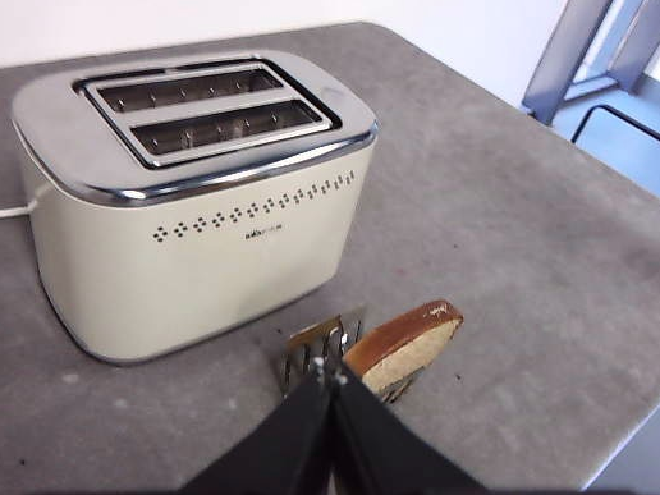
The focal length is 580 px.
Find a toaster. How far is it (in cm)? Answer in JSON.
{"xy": [195, 182], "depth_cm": 35.5}
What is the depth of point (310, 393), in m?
0.112
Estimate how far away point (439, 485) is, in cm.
7.9
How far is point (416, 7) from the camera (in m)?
1.179
